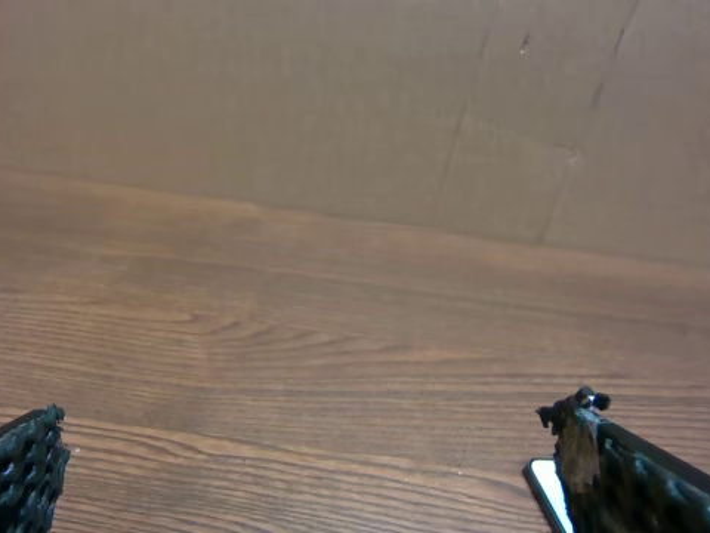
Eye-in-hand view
**Question:** Would you say the end effector should go up or down, in its camera view, to point directly at the phone?
**Answer:** down

**Question:** How far away from the viewer does the phone sit in cm? Number only.
**Answer:** 30.4

**Question:** State the lateral offset of the phone with respect to the gripper tips. In cm, please.
**Answer:** right: 15.7

